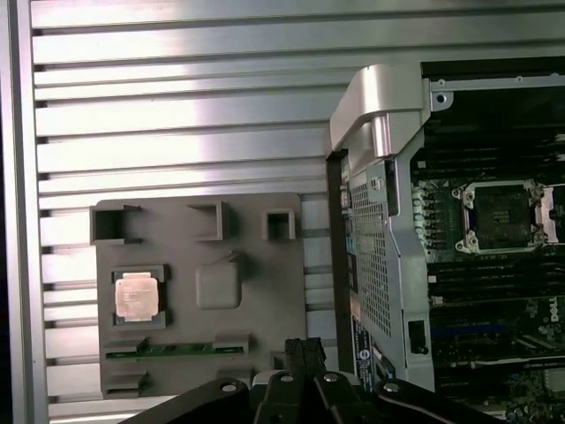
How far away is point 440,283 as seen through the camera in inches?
14.09

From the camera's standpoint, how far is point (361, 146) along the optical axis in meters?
0.293

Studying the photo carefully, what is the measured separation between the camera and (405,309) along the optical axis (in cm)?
21.0

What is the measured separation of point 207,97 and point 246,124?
0.051m

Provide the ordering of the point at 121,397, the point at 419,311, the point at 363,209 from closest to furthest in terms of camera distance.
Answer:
the point at 419,311 → the point at 363,209 → the point at 121,397

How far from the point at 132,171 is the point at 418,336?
321 mm

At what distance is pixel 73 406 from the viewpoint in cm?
36.9

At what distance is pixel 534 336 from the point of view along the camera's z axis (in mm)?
361

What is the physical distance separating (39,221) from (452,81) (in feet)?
1.352

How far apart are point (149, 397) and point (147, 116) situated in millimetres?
301

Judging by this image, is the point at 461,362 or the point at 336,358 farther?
the point at 336,358

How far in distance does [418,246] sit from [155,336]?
286 millimetres

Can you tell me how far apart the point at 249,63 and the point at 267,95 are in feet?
0.136

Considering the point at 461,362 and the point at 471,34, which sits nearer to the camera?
the point at 461,362

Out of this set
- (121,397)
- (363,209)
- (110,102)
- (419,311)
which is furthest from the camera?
(110,102)

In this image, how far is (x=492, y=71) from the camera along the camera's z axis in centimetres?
21.4

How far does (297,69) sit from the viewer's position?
38.3 cm

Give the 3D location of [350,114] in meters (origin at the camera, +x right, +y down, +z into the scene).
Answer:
(0.049, -0.072, 0.246)

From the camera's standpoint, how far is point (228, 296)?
231 mm

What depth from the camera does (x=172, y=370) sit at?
36.6 centimetres

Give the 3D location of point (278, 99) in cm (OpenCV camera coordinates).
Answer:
(-0.3, -12.8, 38.1)

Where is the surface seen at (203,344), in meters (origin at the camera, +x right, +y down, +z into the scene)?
(-0.081, 0.133, 0.365)
